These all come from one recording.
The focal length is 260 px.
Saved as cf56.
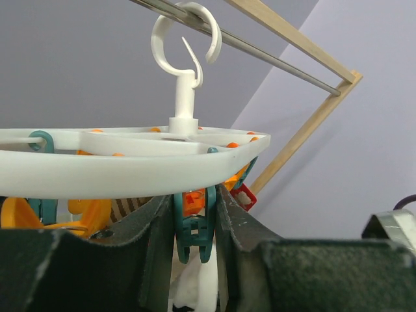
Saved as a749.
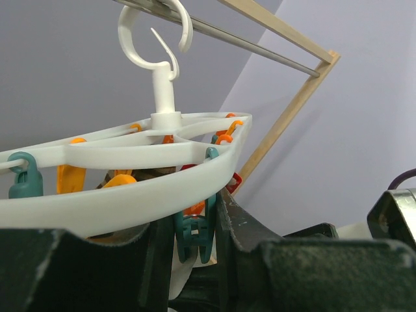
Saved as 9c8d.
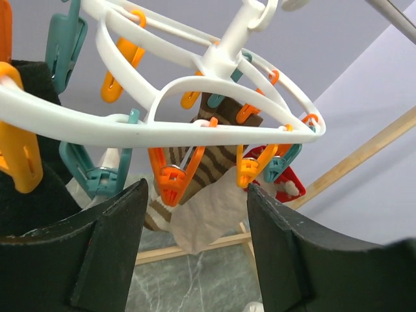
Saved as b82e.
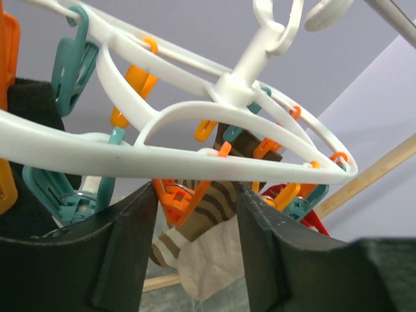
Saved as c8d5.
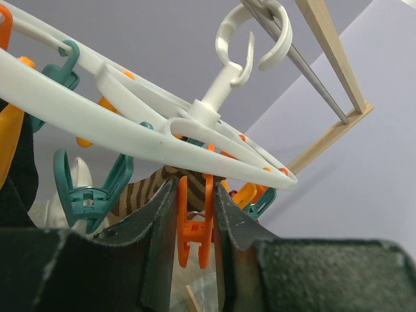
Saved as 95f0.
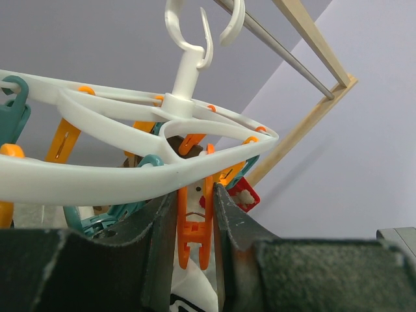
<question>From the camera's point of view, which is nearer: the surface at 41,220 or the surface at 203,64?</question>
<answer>the surface at 203,64</answer>
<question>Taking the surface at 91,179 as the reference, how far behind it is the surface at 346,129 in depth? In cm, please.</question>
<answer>59.7 centimetres</answer>
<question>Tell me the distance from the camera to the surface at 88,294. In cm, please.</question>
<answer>3.9 centimetres</answer>
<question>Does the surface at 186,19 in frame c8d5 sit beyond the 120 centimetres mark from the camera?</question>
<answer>no</answer>
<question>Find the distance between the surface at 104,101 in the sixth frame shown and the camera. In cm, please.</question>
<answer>15.8 centimetres</answer>
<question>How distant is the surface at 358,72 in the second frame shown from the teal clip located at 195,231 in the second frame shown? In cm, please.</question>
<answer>70.5 centimetres</answer>
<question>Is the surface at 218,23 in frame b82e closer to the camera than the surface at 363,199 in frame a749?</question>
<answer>yes</answer>
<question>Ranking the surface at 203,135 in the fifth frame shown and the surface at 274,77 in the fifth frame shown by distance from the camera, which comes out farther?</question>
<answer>the surface at 274,77 in the fifth frame shown</answer>
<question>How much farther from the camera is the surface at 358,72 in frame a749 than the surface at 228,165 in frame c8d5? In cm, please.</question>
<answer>49.7 centimetres</answer>
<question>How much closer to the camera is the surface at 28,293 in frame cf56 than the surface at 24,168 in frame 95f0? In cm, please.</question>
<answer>3.7 centimetres</answer>
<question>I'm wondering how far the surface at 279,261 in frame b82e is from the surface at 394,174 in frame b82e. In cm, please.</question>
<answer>71.6 centimetres</answer>
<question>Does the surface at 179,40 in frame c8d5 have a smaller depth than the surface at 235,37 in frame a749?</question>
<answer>no</answer>
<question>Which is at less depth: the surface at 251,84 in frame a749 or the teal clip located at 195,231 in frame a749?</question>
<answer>the teal clip located at 195,231 in frame a749</answer>
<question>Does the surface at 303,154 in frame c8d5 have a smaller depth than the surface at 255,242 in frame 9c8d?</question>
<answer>no</answer>
